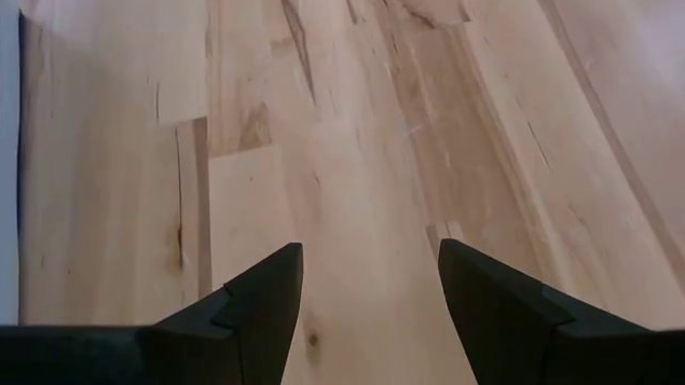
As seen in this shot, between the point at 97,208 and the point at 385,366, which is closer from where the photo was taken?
the point at 385,366

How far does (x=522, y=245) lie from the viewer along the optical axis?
0.564ft

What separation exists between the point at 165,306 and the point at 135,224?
5.4 centimetres

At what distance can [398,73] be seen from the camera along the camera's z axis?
0.712 ft

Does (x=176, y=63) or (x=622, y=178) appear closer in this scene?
(x=622, y=178)

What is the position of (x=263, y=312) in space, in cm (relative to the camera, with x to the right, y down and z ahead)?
(-1.5, 2.4, 6.8)

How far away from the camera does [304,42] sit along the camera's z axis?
23.5 centimetres

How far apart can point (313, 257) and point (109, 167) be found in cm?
14.6

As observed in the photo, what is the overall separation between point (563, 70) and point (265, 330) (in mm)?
220

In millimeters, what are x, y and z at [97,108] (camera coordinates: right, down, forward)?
(-168, -58, 239)

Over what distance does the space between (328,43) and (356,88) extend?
4.2cm

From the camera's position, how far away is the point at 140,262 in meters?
0.20

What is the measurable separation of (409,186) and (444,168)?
2.2cm

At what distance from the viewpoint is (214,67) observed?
23.8 centimetres

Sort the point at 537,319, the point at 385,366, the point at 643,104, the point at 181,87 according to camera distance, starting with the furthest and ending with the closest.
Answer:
the point at 181,87
the point at 643,104
the point at 385,366
the point at 537,319

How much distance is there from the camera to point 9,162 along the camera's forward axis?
0.702 ft

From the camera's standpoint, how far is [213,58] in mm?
241

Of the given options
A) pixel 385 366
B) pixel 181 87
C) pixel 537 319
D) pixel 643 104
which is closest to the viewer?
pixel 537 319

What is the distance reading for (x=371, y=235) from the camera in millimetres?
184

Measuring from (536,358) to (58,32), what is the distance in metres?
0.36

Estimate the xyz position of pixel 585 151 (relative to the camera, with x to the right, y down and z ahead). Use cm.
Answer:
(13.0, -2.2, 18.4)

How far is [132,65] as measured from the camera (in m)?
0.25

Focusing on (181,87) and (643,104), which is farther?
(181,87)
